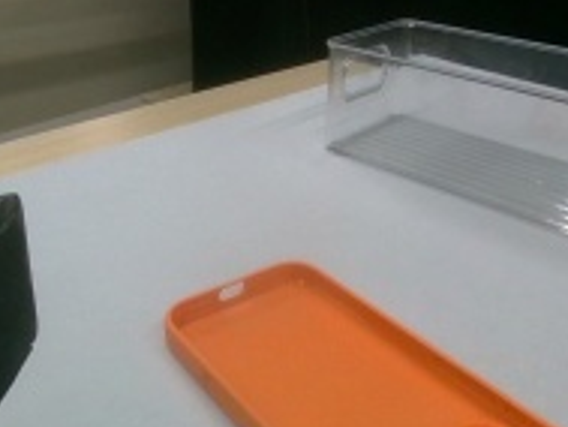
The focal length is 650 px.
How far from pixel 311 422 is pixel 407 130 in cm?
21.3

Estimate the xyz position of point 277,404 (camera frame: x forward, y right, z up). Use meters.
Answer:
(0.232, -0.002, -0.066)

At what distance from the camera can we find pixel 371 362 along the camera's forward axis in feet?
0.825

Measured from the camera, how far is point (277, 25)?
1533mm

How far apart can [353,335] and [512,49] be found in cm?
24.8

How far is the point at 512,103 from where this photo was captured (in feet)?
1.113

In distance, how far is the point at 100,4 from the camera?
1.595 metres

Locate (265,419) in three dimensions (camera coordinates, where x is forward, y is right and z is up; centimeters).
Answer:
(22.6, -0.6, -7.0)

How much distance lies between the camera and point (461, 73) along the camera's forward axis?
1.140 ft

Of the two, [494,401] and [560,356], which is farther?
[560,356]

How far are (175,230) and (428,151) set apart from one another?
155 millimetres

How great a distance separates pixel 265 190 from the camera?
1.252 feet

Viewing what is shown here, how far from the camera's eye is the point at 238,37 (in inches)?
59.24

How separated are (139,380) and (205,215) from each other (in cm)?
12.6

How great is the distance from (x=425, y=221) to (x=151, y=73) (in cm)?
155.7

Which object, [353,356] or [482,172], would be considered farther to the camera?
[482,172]

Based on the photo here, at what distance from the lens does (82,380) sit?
0.791ft

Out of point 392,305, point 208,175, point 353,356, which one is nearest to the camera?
point 353,356

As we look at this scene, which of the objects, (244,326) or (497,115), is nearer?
(244,326)

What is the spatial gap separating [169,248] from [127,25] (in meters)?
1.486

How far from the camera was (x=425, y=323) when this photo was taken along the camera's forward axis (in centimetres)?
27.8

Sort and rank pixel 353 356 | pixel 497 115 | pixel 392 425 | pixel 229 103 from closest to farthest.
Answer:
pixel 392 425 < pixel 353 356 < pixel 497 115 < pixel 229 103

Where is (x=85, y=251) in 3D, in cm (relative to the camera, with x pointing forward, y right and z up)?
(31.8, -9.7, -1.8)
